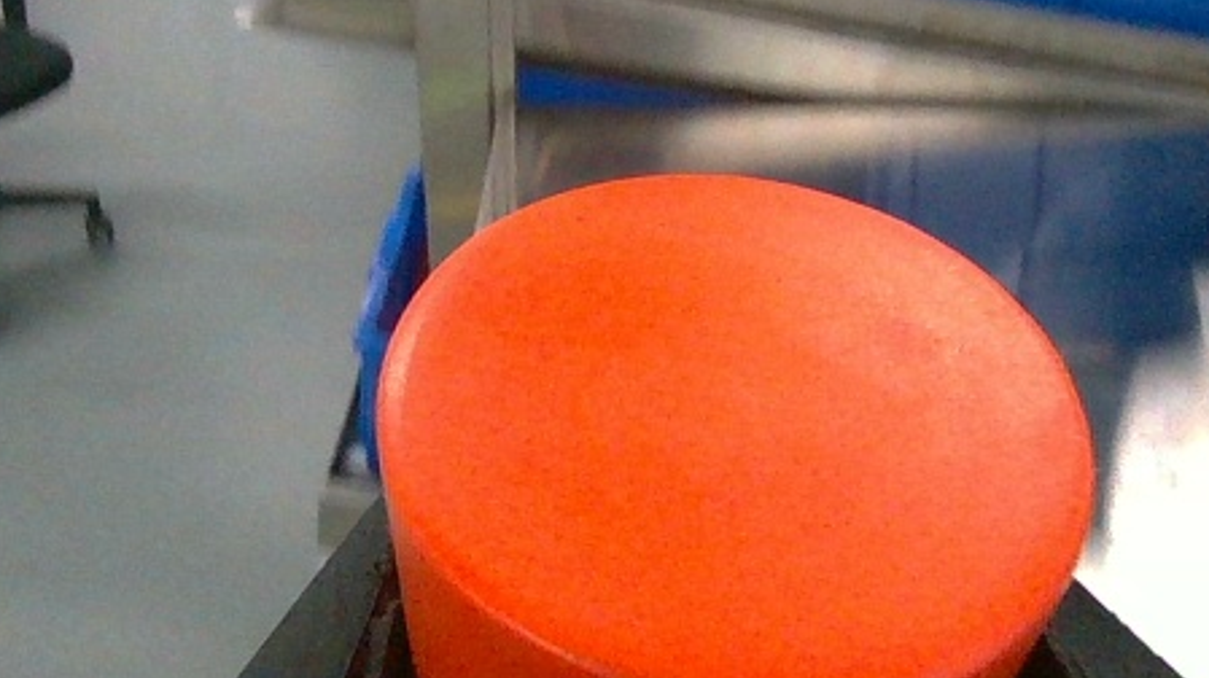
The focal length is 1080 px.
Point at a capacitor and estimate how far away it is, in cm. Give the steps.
Location: (739, 404)
Opposite edges: (394, 544), (1083, 544)
Size in the image = 1083 - 394 = 689 px
True size ≈ 4.2 cm
Distance from the camera = focal length * true size / size in the image = 1080 * 4.2 / 689 = 6.6 cm
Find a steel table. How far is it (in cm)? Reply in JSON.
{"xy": [1204, 515], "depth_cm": 39.3}
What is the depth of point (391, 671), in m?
0.08
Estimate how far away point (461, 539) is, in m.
0.06
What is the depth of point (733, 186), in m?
0.08
